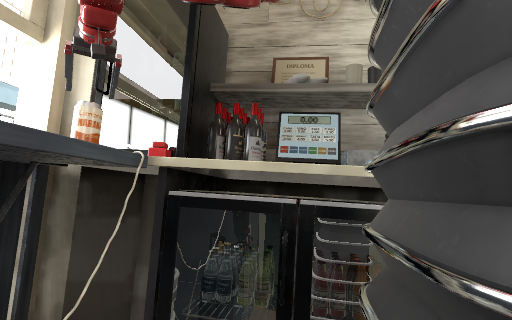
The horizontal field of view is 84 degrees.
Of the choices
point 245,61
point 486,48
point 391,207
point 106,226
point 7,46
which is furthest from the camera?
point 7,46

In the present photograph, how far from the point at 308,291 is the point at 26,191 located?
1173mm

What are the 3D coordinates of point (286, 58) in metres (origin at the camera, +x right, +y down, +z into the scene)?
(0.166, -0.554, 1.565)

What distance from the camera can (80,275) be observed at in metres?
1.237

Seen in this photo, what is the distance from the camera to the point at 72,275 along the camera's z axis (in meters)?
1.194

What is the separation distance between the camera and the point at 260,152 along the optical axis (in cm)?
125.4

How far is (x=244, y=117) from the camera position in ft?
4.725

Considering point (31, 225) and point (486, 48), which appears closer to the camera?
point (486, 48)

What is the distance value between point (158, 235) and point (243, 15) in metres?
1.376

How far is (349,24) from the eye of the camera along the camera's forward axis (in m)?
1.584

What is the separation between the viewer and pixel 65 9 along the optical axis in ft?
4.115

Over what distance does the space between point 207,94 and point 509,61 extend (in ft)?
4.345

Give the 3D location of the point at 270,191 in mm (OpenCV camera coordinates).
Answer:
(79, 172, 1564)

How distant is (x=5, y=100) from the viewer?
3257 millimetres

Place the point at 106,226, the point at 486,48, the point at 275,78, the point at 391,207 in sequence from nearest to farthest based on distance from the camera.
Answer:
1. the point at 486,48
2. the point at 391,207
3. the point at 106,226
4. the point at 275,78

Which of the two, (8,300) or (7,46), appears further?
(7,46)

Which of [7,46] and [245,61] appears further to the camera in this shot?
[7,46]

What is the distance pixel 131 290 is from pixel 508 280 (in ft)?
6.009

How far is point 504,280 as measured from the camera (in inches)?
4.72

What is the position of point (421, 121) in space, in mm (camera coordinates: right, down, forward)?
(123, -29, 212)

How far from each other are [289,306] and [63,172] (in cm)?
107.3

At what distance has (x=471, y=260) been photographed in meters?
0.139

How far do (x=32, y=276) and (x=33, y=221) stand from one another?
21.5 centimetres
